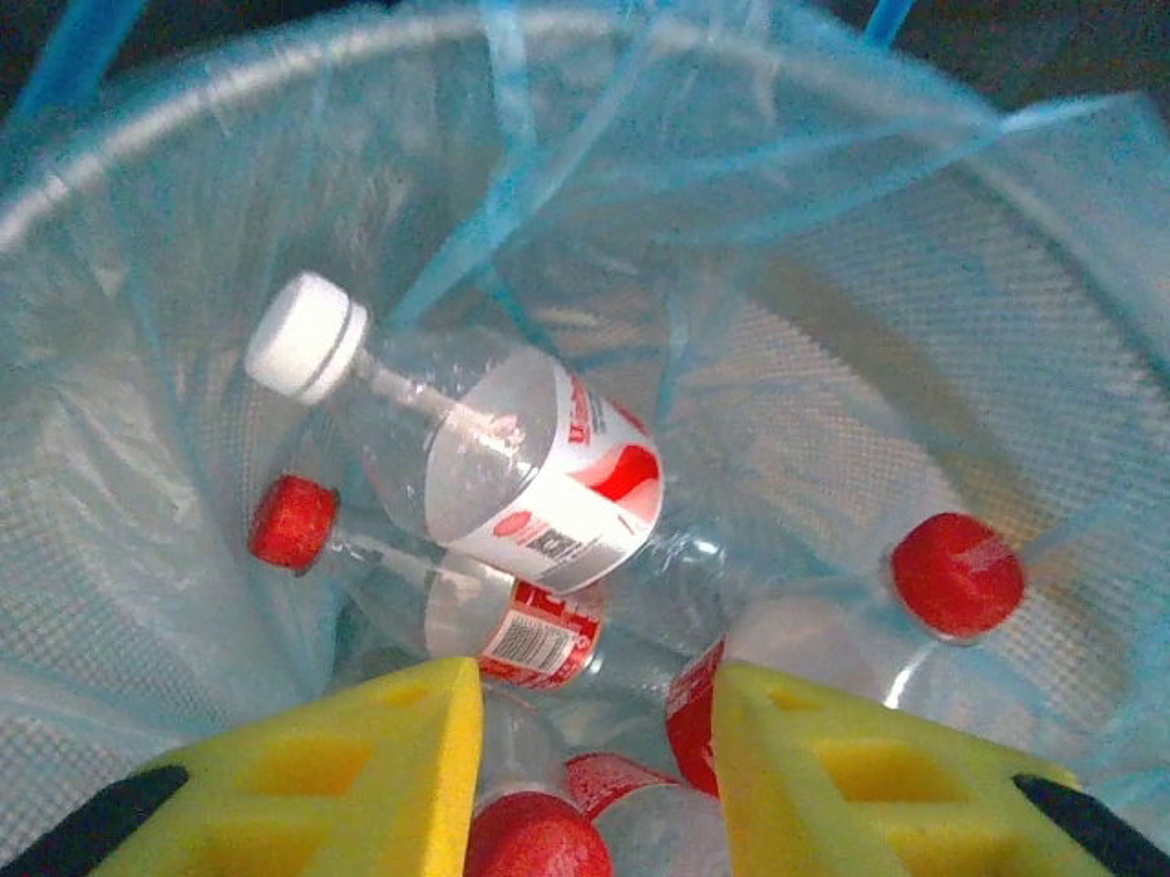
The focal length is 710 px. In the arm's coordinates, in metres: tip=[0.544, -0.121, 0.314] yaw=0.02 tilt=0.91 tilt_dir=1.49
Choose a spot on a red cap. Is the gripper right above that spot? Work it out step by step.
Red cap: pixel (957, 570)
Spot straight below the gripper: (543, 729)
Error right in the image ≈ 0.103 m
Error up in the image ≈ 0.037 m
Image right, in the arm's axes = (cos(yaw), sin(yaw)) = (cos(0.02), sin(0.02)) = (1.000, 0.020)
Image up, in the arm's axes = (-sin(yaw), cos(yaw)) = (-0.020, 1.000)
Move = error right × image right + error up × image up = 0.103 × (1.000, 0.020) + 0.037 × (-0.020, 1.000) = (0.102, 0.039) m
New position = tip + move = (0.544, -0.121) + (0.102, 0.039) = (0.646, -0.082) m
Length of the move = √(0.102² + 0.039²) = 0.109 m
Lined up (within 0.02 m)? 0.109 ≥ 0.02, so no
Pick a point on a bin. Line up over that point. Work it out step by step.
Bin: pixel (883, 287)
Spot straight below the gripper: (543, 729)
Error right in the image ≈ 0.092 m
Error up in the image ≈ 0.118 m
Image right, in the arm's axes = (cos(yaw), sin(yaw)) = (cos(0.02), sin(0.02)) = (1.000, 0.020)
Image up, in the arm's axes = (-sin(yaw), cos(yaw)) = (-0.020, 1.000)
Move = error right × image right + error up × image up = 0.092 × (1.000, 0.020) + 0.118 × (-0.020, 1.000) = (0.090, 0.120) m
New position = tip + move = (0.544, -0.121) + (0.090, 0.120) = (0.634, -0.001) m
Length of the move = √(0.090² + 0.120²) = 0.150 m
Lined up already (within 0.02 m)? 0.150 ≥ 0.02, so no
